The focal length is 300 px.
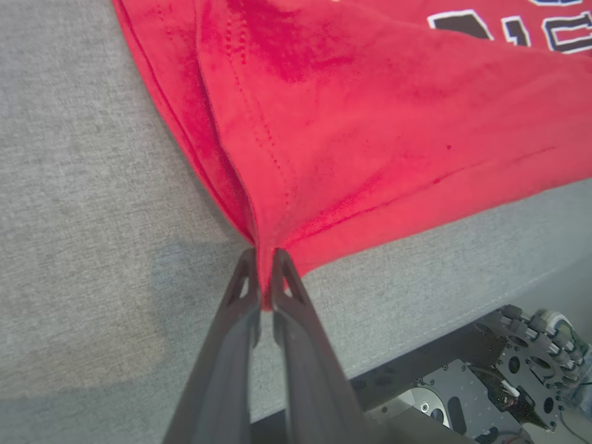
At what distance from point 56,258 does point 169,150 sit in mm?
57

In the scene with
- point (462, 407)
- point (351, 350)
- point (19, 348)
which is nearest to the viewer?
point (19, 348)

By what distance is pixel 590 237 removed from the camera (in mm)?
231

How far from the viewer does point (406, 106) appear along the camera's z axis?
0.148 meters

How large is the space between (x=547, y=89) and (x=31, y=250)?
0.266 m

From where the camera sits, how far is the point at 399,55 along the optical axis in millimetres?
138

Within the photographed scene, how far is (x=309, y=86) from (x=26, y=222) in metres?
0.121

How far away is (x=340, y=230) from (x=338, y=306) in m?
0.039

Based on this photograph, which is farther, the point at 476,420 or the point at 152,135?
the point at 476,420

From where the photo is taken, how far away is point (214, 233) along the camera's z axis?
0.125 m

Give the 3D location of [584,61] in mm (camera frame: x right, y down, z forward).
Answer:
(180, -100, 192)

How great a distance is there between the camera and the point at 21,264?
10.0cm

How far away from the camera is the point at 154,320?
119 millimetres

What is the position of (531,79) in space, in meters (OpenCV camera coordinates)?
(0.132, -0.080, 0.175)

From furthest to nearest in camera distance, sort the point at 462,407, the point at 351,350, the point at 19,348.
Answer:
the point at 462,407 > the point at 351,350 > the point at 19,348

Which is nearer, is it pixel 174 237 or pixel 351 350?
pixel 174 237

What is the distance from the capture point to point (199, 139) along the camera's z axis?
0.115 metres

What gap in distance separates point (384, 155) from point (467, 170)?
0.164 feet

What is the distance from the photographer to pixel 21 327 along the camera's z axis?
0.102 metres

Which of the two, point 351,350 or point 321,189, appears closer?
point 321,189

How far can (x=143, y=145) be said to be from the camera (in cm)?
11.4

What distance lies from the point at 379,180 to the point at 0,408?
0.177m

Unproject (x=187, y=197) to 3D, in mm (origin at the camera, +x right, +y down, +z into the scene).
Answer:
(-44, -10, 120)
